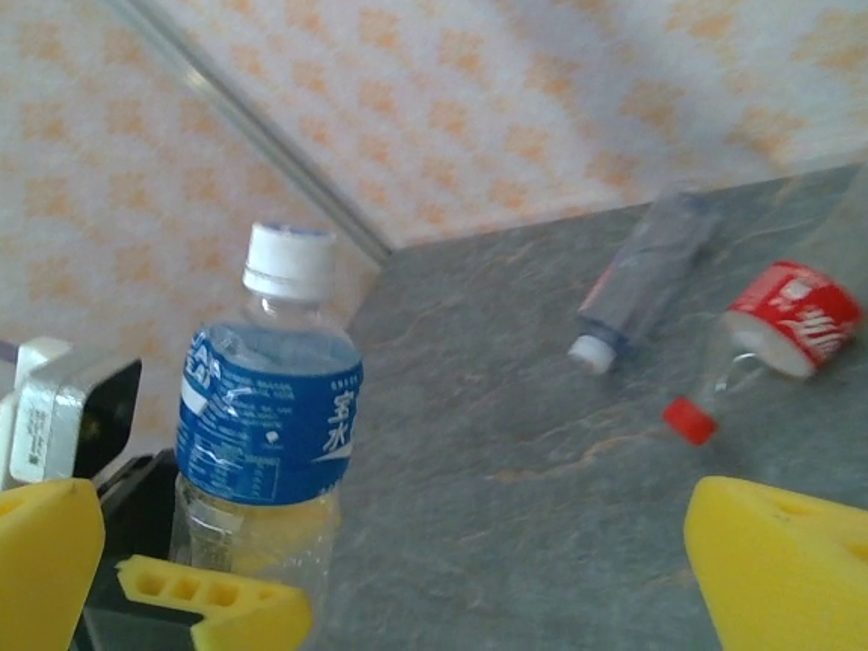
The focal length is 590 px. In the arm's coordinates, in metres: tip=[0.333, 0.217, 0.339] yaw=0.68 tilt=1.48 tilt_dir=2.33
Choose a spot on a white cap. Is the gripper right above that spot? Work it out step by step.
White cap: at (592, 354)
Going straight down, the gripper lands: below the picture
Gap right in the picture ≈ -0.020 m
Gap up in the picture ≈ 0.303 m
Picture right, in the arm's axes = (cos(yaw), sin(yaw)) = (cos(0.68), sin(0.68)) = (0.778, 0.629)
Picture up, in the arm's axes = (-sin(yaw), cos(yaw)) = (-0.629, 0.778)
Move = gap right × picture right + gap up × picture up = -0.020 × (0.778, 0.629) + 0.303 × (-0.629, 0.778) = (-0.206, 0.223) m
New position = tip + move = (0.333, 0.217) + (-0.206, 0.223) = (0.127, 0.440) m
Length of the move = √((-0.206)² + 0.223²) = 0.304 m
Lined up (within 0.02 m)? 0.304 ≥ 0.02, so no
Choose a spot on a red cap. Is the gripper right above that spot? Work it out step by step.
Red cap: at (690, 420)
Going straight down, the gripper lands: below the picture
Gap right in the picture ≈ 0.020 m
Gap up in the picture ≈ 0.208 m
Picture right, in the arm's axes = (cos(yaw), sin(yaw)) = (cos(0.68), sin(0.68)) = (0.778, 0.629)
Picture up, in the arm's axes = (-sin(yaw), cos(yaw)) = (-0.629, 0.778)
Move = gap right × picture right + gap up × picture up = 0.020 × (0.778, 0.629) + 0.208 × (-0.629, 0.778) = (-0.115, 0.174) m
New position = tip + move = (0.333, 0.217) + (-0.115, 0.174) = (0.218, 0.391) m
Length of the move = √((-0.115)² + 0.174²) = 0.209 m
Lined up (within 0.02 m)? 0.209 ≥ 0.02, so no
